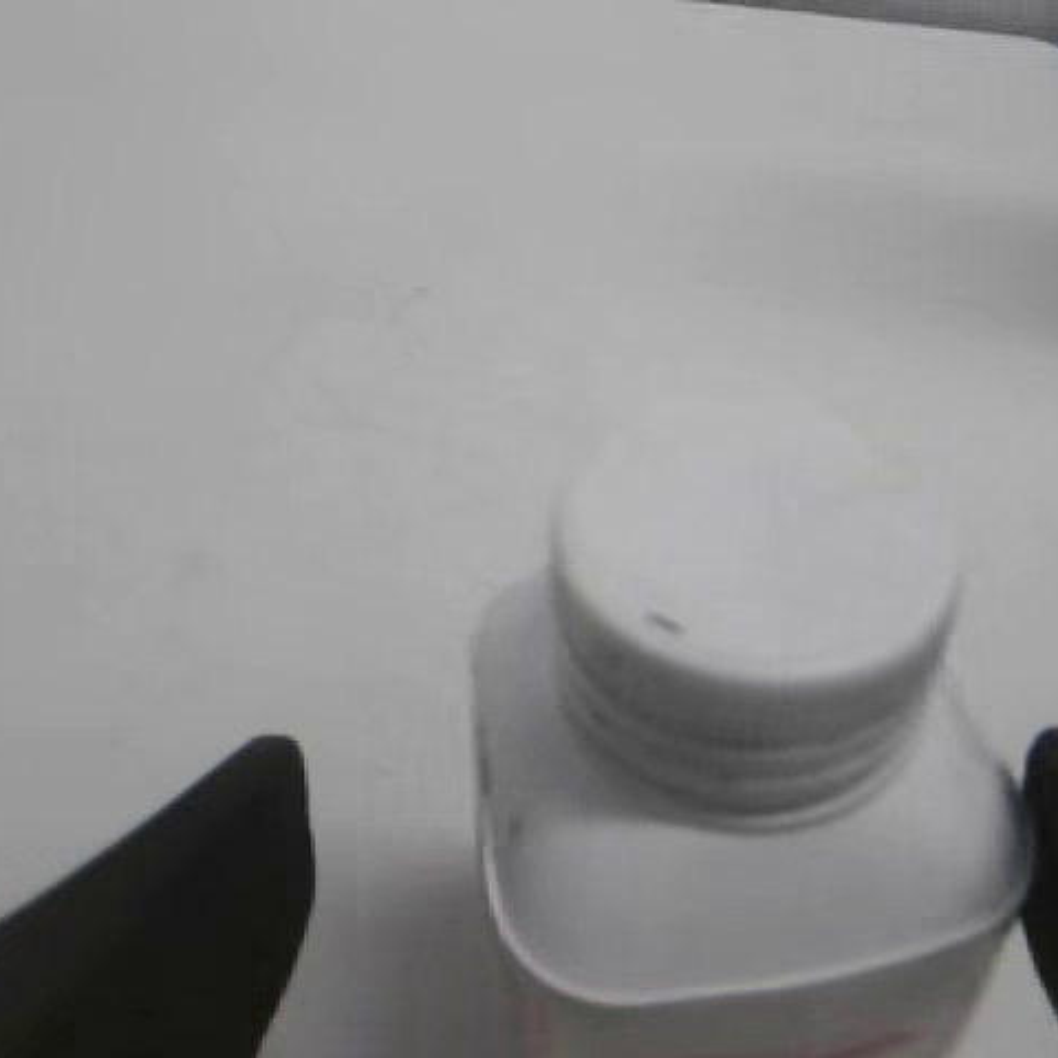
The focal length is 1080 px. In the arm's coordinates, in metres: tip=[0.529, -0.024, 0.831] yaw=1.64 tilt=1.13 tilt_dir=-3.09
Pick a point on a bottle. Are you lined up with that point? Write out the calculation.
Bottle: pixel (748, 880)
Where the gripper would land, going straight down: (664, 813)
Gap right in the picture ≈ 0.007 m
Gap up in the picture ≈ -0.014 m
Picture right, in the arm's axes = (cos(yaw), sin(yaw)) = (cos(1.64), sin(1.64)) = (-0.069, 0.998)
Picture up, in the arm's axes = (-sin(yaw), cos(yaw)) = (-0.998, -0.069)
Move = gap right × picture right + gap up × picture up = 0.007 × (-0.069, 0.998) + (-0.014) × (-0.998, -0.069) = (0.013, 0.008) m
New position = tip + move = (0.529, -0.024) + (0.013, 0.008) = (0.542, -0.016) m
Distance to move = √(0.013² + 0.008²) = 0.015 m
Lined up (within 0.02 m)? 0.015 < 0.02, so yes
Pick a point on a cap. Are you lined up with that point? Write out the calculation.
Cap: pixel (752, 578)
Where the gripper would land, going straight down: (664, 813)
Gap right in the picture ≈ 0.006 m
Gap up in the picture ≈ 0.006 m
Picture right, in the arm's axes = (cos(yaw), sin(yaw)) = (cos(1.64), sin(1.64)) = (-0.069, 0.998)
Picture up, in the arm's axes = (-sin(yaw), cos(yaw)) = (-0.998, -0.069)
Move = gap right × picture right + gap up × picture up = 0.006 × (-0.069, 0.998) + 0.006 × (-0.998, -0.069) = (-0.006, 0.006) m
New position = tip + move = (0.529, -0.024) + (-0.006, 0.006) = (0.523, -0.018) m
Distance to move = √((-0.006)² + 0.006²) = 0.008 m
Lined up (within 0.02 m)? 0.008 < 0.02, so yes
